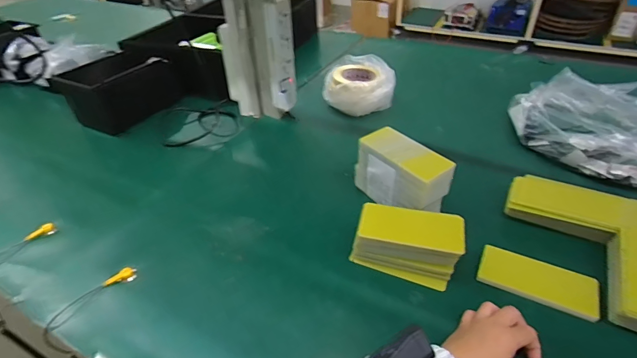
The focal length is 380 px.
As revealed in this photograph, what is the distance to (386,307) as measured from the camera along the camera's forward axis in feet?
1.64

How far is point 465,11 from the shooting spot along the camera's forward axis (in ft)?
8.39

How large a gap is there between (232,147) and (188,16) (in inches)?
26.00

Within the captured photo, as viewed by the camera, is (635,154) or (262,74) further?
(262,74)

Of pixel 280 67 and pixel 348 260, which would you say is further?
pixel 280 67

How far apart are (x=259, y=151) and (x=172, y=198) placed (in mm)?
189

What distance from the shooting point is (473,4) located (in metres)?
2.56

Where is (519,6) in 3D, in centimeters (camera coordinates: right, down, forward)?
(123.3, -105.9, 239.0)

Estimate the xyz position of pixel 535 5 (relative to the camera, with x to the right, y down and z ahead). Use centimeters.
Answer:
(126.1, -101.0, 227.3)

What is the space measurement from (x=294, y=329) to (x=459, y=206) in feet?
1.04

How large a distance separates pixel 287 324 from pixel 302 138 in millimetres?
432

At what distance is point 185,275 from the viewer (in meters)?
0.57

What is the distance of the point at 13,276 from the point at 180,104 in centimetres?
53.7

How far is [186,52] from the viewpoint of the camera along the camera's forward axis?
1029 mm

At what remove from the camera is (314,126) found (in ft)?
2.81

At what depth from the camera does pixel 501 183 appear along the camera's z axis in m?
0.66

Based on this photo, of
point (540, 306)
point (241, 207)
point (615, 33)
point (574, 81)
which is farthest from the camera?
point (615, 33)

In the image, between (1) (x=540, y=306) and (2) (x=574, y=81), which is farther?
(2) (x=574, y=81)

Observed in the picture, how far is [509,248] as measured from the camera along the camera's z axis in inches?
21.83

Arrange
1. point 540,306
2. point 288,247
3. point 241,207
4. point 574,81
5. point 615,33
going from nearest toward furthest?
point 540,306
point 288,247
point 241,207
point 574,81
point 615,33

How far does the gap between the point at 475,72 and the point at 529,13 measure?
5.611 feet

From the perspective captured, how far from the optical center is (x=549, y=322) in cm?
46.9

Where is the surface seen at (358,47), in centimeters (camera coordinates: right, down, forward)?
(11.9, -39.4, 116.4)
